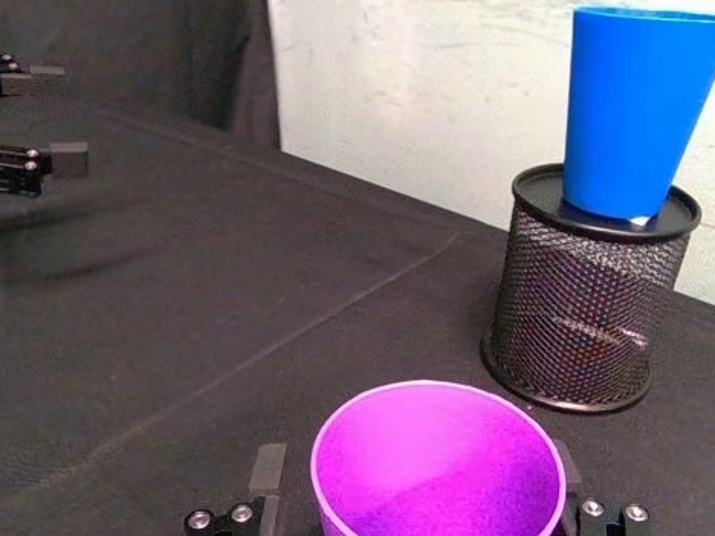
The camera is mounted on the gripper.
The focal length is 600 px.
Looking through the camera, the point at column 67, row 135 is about 657 mm away.
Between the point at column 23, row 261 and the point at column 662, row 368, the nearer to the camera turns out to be the point at column 662, row 368.
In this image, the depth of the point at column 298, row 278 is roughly 400 mm.
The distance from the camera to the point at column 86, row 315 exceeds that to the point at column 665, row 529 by 120 mm.
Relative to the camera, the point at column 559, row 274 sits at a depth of 265 mm.
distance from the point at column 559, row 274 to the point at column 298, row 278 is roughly 186 mm
